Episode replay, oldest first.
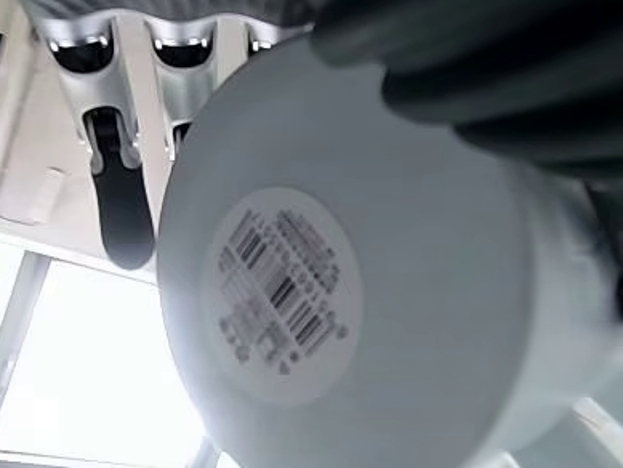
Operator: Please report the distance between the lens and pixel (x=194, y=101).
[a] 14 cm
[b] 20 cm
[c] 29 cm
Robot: a
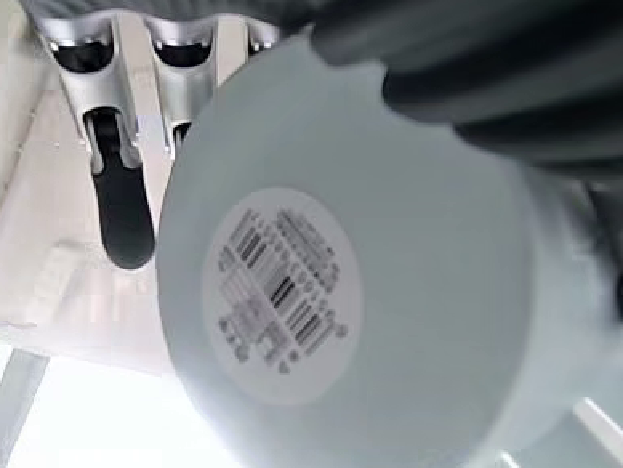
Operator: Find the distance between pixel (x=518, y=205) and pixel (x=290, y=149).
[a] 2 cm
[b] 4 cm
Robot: b
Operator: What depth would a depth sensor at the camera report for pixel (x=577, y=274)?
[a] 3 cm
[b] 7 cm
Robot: b
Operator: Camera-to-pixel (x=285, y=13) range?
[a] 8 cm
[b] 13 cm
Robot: a
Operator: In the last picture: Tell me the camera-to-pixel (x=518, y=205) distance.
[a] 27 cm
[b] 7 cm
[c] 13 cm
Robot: b
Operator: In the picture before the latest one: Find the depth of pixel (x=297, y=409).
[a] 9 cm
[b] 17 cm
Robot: a
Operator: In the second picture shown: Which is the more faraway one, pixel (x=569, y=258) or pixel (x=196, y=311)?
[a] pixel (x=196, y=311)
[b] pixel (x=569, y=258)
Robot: a
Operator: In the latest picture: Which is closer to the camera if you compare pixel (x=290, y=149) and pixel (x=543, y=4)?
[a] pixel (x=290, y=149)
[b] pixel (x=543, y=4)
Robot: b
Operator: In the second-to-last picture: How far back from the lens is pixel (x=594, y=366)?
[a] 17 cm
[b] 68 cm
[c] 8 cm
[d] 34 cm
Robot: c
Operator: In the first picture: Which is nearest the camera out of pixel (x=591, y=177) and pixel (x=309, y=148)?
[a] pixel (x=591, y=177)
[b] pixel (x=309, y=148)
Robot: a
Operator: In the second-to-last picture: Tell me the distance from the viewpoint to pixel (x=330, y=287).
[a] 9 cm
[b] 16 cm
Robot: a
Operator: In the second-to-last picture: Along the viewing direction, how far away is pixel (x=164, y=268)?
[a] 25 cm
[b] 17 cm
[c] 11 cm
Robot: c
